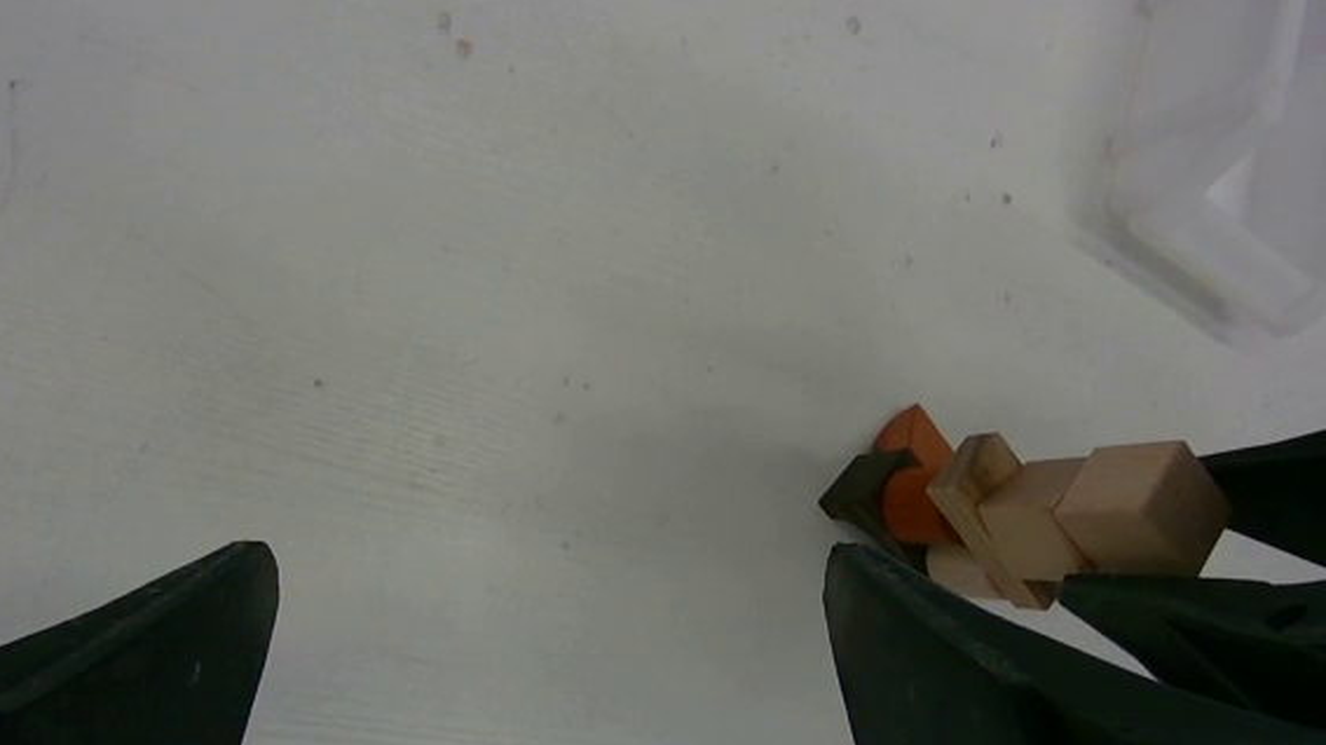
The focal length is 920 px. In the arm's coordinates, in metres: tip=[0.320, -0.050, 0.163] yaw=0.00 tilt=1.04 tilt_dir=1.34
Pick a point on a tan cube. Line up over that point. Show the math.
Tan cube: pixel (1142, 507)
Spot straight below the gripper: (375, 600)
Offset right in the picture ≈ 0.197 m
Offset up in the picture ≈ 0.027 m
Picture right, in the arm's axes = (cos(yaw), sin(yaw)) = (cos(0.00), sin(0.00)) = (1.000, 0.000)
Picture up, in the arm's axes = (-sin(yaw), cos(yaw)) = (0.000, 1.000)
Move = offset right · picture right + offset up · picture up = 0.197 · (1.000, 0.000) + 0.027 · (0.000, 1.000) = (0.197, 0.027) m
New position = tip + move = (0.320, -0.050) + (0.197, 0.027) = (0.517, -0.023) m
Length of the move = √(0.197² + 0.027²) = 0.199 m
Lined up to begin with (within 0.02 m)? 0.199 ≥ 0.02, so no
